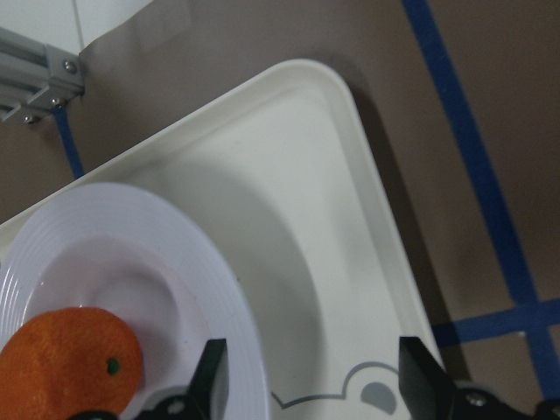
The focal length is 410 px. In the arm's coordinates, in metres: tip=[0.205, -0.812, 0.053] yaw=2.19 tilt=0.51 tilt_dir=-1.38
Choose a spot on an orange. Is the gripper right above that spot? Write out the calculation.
Orange: pixel (73, 362)
Going straight down, the gripper lands at: (350, 332)
Error right in the picture: about -0.127 m
Error up in the picture: about -0.013 m
Picture right, in the arm's axes = (cos(yaw), sin(yaw)) = (cos(2.19), sin(2.19)) = (-0.580, 0.814)
Picture up, in the arm's axes = (-sin(yaw), cos(yaw)) = (-0.814, -0.580)
Move = error right * picture right + error up * picture up = -0.127 * (-0.580, 0.814) + (-0.013) * (-0.814, -0.580) = (0.084, -0.096) m
New position = tip + move = (0.205, -0.812) + (0.084, -0.096) = (0.289, -0.908) m
Length of the move = sqrt(0.084^2 + (-0.096)^2) = 0.128 m
Lined up (within 0.02 m)? 0.128 >= 0.02, so no
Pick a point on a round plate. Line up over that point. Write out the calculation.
Round plate: pixel (109, 247)
Going straight down, the gripper lands at: (350, 332)
Error right in the picture: about -0.136 m
Error up in the picture: about 0.045 m
Picture right, in the arm's axes = (cos(yaw), sin(yaw)) = (cos(2.19), sin(2.19)) = (-0.580, 0.814)
Picture up, in the arm's axes = (-sin(yaw), cos(yaw)) = (-0.814, -0.580)
Move = error right * picture right + error up * picture up = -0.136 * (-0.580, 0.814) + 0.045 * (-0.814, -0.580) = (0.042, -0.137) m
New position = tip + move = (0.205, -0.812) + (0.042, -0.137) = (0.247, -0.949) m
Length of the move = sqrt(0.042^2 + (-0.137)^2) = 0.143 m
Lined up already (within 0.02 m)? 0.143 >= 0.02, so no
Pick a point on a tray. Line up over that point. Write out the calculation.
Tray: pixel (269, 166)
Going straight down, the gripper lands at: (350, 332)
Error right in the picture: about -0.041 m
Error up in the picture: about 0.088 m
Picture right, in the arm's axes = (cos(yaw), sin(yaw)) = (cos(2.19), sin(2.19)) = (-0.580, 0.814)
Picture up, in the arm's axes = (-sin(yaw), cos(yaw)) = (-0.814, -0.580)
Move = error right * picture right + error up * picture up = -0.041 * (-0.580, 0.814) + 0.088 * (-0.814, -0.580) = (-0.048, -0.084) m
New position = tip + move = (0.205, -0.812) + (-0.048, -0.084) = (0.157, -0.896) m
Length of the move = sqrt((-0.048)^2 + (-0.084)^2) = 0.097 m
Lined up already (within 0.02 m)? 0.097 >= 0.02, so no
